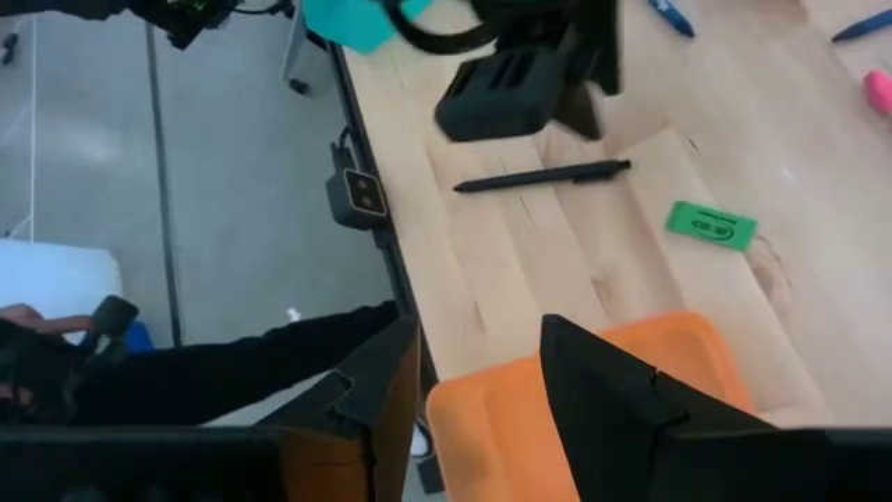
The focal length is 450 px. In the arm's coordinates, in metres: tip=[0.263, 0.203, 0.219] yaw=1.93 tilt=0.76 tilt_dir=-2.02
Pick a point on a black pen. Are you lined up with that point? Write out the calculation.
Black pen: pixel (595, 172)
Spot straight below the gripper: (647, 329)
Offset right in the image: about -0.027 m
Offset up in the image: about 0.111 m
Image right, in the arm's axes = (cos(yaw), sin(yaw)) = (cos(1.93), sin(1.93)) = (-0.352, 0.936)
Image up, in the arm's axes = (-sin(yaw), cos(yaw)) = (-0.936, -0.352)
Move = offset right * image right + offset up * image up = -0.027 * (-0.352, 0.936) + 0.111 * (-0.936, -0.352) = (-0.094, -0.064) m
Goal = tip + move = (0.263, 0.203) + (-0.094, -0.064) = (0.169, 0.139) m
Distance to move = sqrt((-0.094)^2 + (-0.064)^2) = 0.114 m
Lined up (within 0.02 m)? 0.114 >= 0.02, so no
